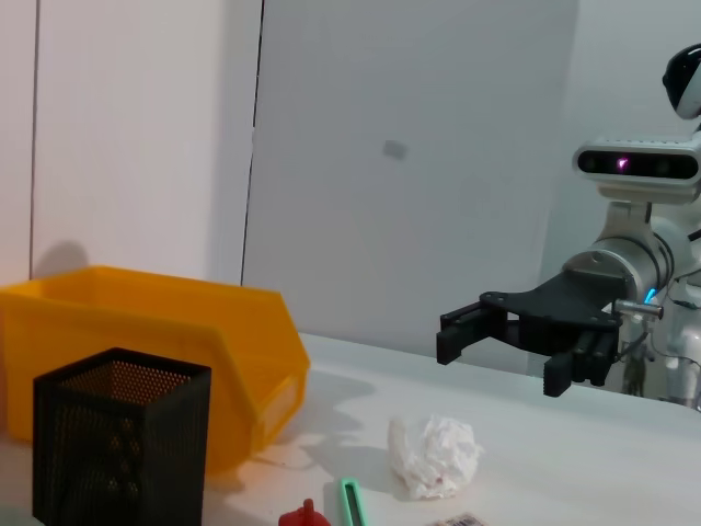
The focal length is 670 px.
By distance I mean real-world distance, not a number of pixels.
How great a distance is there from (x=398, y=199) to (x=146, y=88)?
0.364 meters

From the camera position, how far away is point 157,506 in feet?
1.227

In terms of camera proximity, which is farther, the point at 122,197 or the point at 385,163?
the point at 385,163

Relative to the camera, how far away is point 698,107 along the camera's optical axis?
1.973 metres

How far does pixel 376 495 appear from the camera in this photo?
19.94 inches

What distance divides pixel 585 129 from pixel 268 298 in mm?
2171

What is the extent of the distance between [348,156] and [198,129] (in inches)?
8.39

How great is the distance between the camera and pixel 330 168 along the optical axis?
915mm

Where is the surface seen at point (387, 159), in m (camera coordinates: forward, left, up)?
(0.894, -0.060, 0.142)

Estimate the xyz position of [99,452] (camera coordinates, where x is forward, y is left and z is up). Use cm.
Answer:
(36.1, 13.0, -10.0)

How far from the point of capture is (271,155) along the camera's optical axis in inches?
36.77

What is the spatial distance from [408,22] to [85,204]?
1.572 feet

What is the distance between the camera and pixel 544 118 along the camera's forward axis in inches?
33.16

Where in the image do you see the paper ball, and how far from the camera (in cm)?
(435, 454), 51.1 cm

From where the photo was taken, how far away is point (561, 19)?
82.5 cm

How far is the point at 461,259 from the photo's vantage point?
34.99 inches

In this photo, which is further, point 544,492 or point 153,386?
point 544,492

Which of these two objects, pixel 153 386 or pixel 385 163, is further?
pixel 385 163
